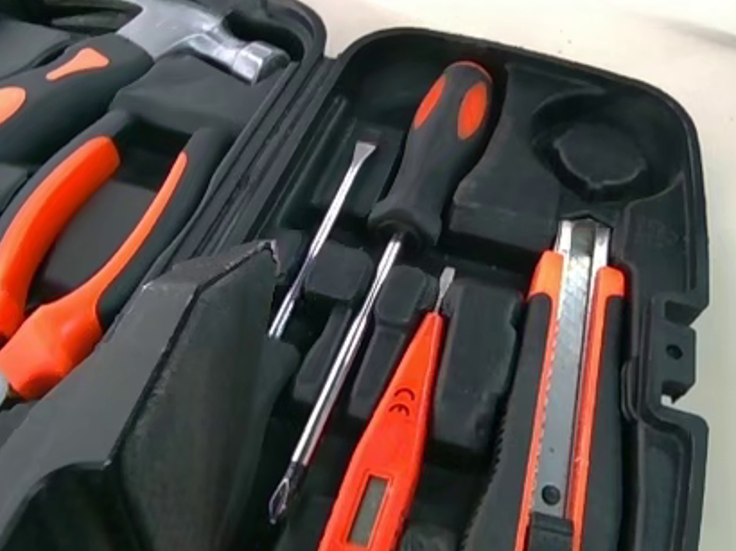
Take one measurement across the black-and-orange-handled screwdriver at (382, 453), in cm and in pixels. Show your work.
Actual size ≈ 1.7 cm
Opposite edges: (358, 445), (421, 468)
Size in pixels = √((421 − 358)² + (468 − 445)²) = 67 px
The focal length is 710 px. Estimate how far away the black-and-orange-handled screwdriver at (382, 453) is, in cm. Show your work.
Depth = focal length × actual size ÷ size in pixels = 710 × 1.7 ÷ 67 = 18.0 cm
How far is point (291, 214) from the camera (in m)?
0.229
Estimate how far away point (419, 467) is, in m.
0.186
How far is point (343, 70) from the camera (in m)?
0.268
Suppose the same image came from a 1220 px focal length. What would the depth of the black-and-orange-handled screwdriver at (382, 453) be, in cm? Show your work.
Depth = focal length × actual size ÷ size in pixels = 1220 × 1.7 ÷ 67 = 31.0 cm
